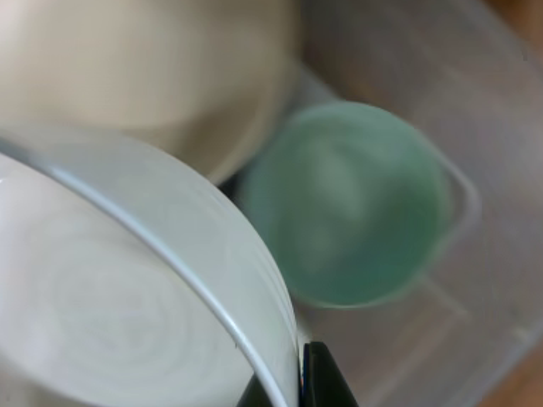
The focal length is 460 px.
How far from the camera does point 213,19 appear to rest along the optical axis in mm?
299

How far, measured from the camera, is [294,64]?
328mm

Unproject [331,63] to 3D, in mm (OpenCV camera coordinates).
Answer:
(43, -100, 327)

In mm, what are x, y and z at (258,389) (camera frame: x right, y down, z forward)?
(-2, 29, 72)

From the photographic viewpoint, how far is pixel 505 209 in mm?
321

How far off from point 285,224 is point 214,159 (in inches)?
3.10

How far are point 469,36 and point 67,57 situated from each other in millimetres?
277

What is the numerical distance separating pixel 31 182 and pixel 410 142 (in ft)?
0.840

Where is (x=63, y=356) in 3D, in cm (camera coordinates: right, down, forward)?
(-5.4, 4.0, 12.3)

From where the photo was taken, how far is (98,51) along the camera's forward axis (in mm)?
305

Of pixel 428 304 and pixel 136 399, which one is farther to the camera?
pixel 428 304

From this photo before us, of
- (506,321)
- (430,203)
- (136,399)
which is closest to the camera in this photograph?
(136,399)

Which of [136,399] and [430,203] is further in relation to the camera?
[430,203]

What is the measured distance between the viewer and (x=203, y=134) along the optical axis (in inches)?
11.75

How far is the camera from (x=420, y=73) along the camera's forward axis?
32.4cm

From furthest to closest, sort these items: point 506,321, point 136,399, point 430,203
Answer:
point 506,321
point 430,203
point 136,399

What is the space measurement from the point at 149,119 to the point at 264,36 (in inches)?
3.68

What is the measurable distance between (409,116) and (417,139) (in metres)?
0.019

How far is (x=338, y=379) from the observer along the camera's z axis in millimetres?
76

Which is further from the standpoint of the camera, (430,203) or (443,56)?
(443,56)

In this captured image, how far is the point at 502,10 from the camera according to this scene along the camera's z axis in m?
0.322

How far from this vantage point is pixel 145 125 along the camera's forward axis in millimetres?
307

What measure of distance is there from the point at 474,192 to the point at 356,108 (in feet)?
0.341
